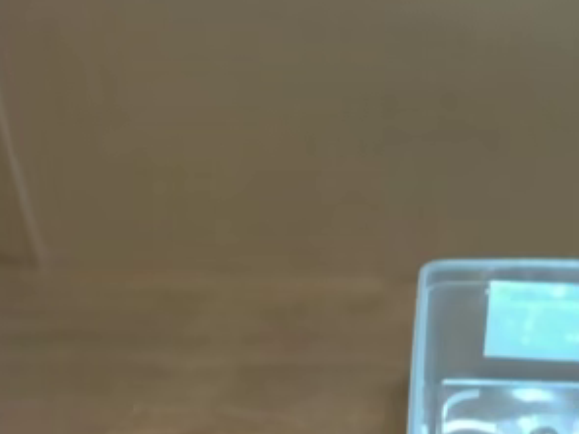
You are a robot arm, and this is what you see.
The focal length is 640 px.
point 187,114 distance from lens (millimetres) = 637
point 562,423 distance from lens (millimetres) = 413
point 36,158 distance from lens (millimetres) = 690
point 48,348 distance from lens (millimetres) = 571
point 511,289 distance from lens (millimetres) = 433
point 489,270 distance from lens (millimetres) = 431
